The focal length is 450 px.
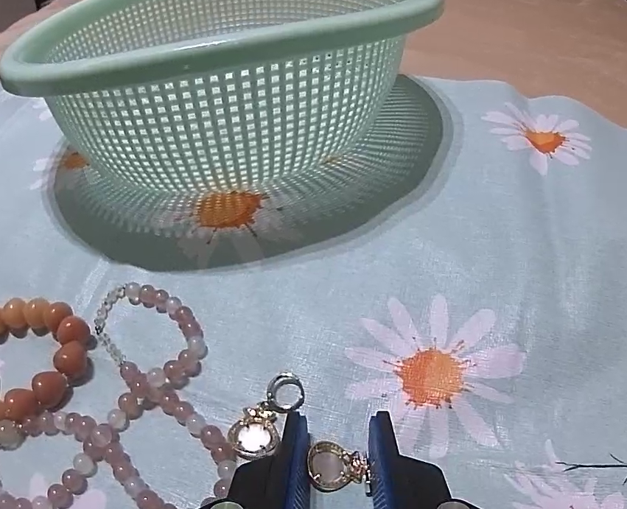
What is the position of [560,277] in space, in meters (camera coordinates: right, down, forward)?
(0.088, 0.006, 0.146)

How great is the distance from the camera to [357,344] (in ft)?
0.44

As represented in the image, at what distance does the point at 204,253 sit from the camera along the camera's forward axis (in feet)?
0.54

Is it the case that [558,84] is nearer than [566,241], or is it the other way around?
[566,241]

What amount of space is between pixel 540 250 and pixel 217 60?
0.13 m

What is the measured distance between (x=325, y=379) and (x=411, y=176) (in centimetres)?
10.1

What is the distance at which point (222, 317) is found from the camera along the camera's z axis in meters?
0.15

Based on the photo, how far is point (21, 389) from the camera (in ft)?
0.41

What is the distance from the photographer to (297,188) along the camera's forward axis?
0.19 m

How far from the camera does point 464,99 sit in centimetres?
23.5

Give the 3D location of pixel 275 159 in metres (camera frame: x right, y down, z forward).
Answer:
(-0.015, -0.037, 0.172)

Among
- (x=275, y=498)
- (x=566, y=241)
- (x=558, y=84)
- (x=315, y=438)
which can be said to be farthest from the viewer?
(x=558, y=84)

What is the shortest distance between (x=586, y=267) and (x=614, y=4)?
92.6 cm

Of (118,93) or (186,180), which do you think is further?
(186,180)

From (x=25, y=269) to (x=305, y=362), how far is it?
13.0cm

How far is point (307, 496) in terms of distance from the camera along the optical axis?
0.323 feet

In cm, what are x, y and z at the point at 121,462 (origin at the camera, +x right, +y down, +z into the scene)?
(-5.4, 5.6, 10.8)

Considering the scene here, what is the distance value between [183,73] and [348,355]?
0.10m

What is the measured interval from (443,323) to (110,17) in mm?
258

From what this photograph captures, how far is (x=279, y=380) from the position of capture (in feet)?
0.42

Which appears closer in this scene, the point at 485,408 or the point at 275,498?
the point at 275,498

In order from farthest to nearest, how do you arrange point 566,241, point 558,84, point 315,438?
point 558,84 → point 566,241 → point 315,438

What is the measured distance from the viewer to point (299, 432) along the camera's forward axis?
10.7cm
